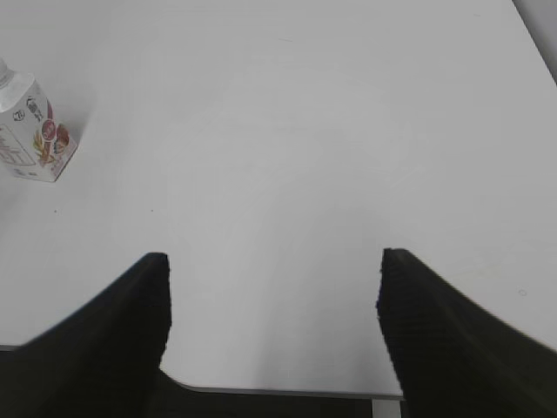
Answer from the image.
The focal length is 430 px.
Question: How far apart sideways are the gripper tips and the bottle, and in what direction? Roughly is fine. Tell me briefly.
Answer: Something like 22 cm to the left.

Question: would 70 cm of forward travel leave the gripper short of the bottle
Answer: No

